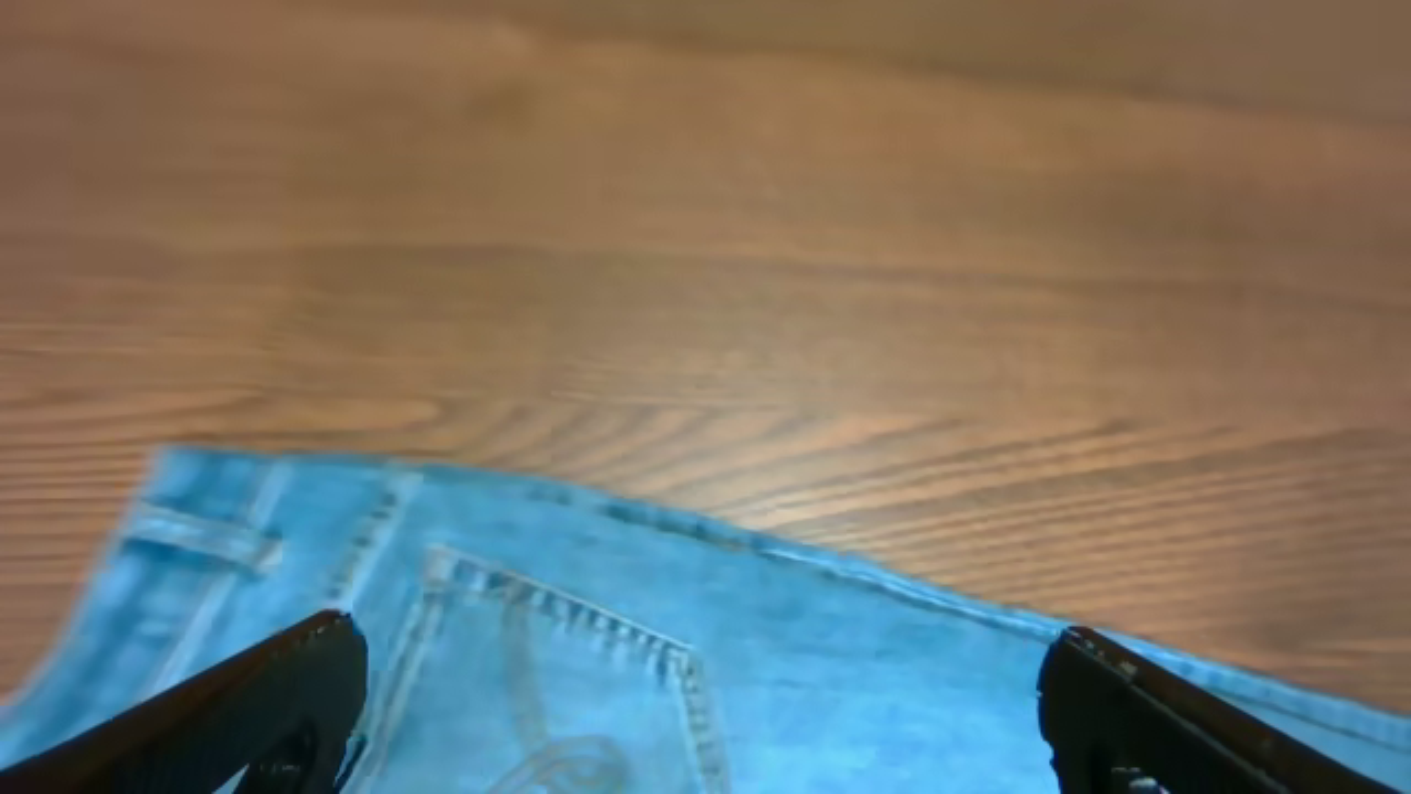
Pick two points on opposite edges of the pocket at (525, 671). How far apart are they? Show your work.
True size: about 12.2 cm
Opposite edges: (390, 669), (699, 674)
Size in the image = sqrt((699 - 390)^2 + (674 - 669)^2) = 309 px
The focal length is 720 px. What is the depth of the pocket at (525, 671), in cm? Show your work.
Depth = focal length * true size / size in the image = 720 * 12.2 / 309 = 28.4 cm
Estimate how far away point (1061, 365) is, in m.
0.407
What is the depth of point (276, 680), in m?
0.076
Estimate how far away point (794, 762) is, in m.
0.303
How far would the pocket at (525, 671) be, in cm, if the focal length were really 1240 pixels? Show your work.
Depth = focal length * true size / size in the image = 1240 * 12.2 / 309 = 49.0 cm
